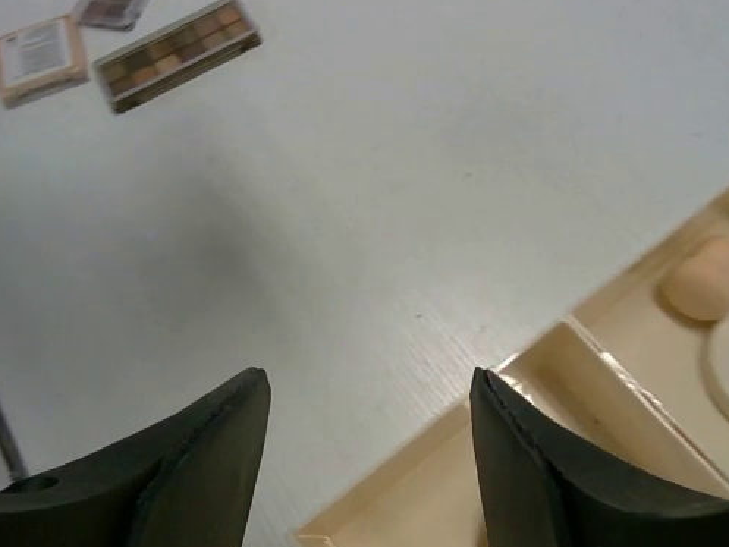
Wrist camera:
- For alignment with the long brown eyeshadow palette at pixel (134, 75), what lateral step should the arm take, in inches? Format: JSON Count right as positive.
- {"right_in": -8.0}
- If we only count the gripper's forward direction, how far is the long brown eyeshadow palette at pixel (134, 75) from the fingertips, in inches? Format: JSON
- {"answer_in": 13.9}
